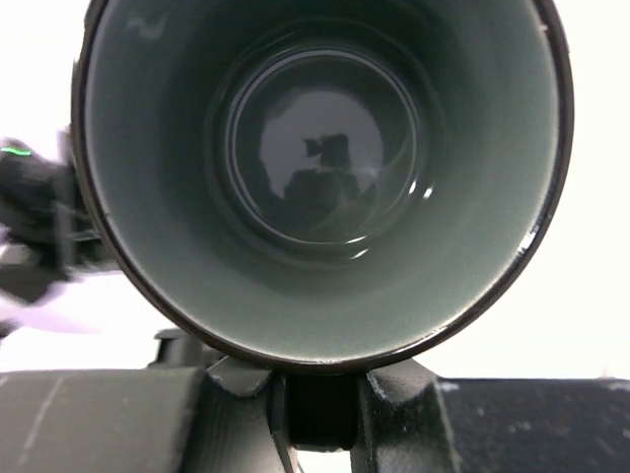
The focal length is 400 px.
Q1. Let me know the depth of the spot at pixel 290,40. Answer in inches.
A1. 5.0 in

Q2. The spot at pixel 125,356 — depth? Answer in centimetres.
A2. 56.1 cm

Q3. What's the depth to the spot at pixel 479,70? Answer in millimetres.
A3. 100 mm

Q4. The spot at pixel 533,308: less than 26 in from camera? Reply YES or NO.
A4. YES

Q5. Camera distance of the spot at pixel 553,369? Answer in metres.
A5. 0.384 m

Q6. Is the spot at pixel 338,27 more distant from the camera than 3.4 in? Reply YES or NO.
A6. YES

